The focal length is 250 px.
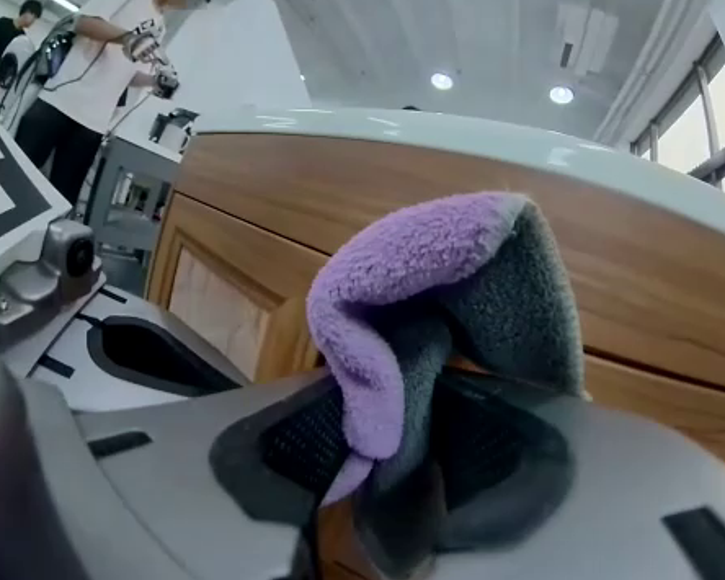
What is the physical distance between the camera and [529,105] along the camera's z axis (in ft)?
11.601

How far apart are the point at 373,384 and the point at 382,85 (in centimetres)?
677.1

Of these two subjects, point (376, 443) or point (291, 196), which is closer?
point (376, 443)

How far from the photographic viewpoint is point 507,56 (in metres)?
2.770

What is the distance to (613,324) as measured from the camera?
73 millimetres

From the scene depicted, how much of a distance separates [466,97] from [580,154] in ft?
20.381

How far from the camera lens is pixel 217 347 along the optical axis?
0.203m

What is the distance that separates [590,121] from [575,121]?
12.83 inches

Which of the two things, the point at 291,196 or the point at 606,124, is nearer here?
the point at 291,196

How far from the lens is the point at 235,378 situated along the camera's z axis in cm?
12.2

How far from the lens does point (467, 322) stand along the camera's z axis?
8.1 cm

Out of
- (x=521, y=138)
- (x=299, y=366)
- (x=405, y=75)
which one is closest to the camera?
(x=521, y=138)

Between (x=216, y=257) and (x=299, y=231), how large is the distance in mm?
103

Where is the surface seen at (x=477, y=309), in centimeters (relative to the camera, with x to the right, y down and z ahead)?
(3.7, 0.7, 7.6)

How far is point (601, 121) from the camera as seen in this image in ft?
9.427

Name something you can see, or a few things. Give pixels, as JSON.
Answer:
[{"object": "cloth", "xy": [422, 296]}]

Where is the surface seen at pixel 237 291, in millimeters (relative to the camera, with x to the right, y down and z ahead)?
(-98, 3, 189)

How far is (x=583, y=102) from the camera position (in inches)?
107.85
